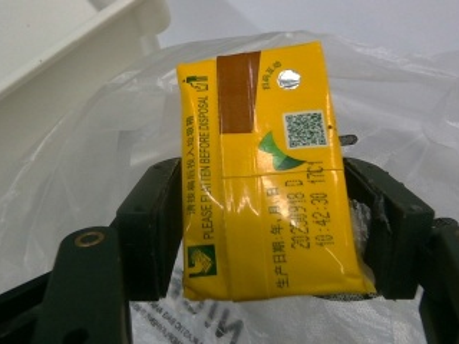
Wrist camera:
What is the longest measurement of the yellow drink carton (centimeters)? A rough figure will do.
6
To pick up the yellow drink carton, how wide is it across (centimeters)? A rough figure will do.
4
The yellow drink carton and the white rectangular bin: which one is nearer to the camera?
yellow drink carton
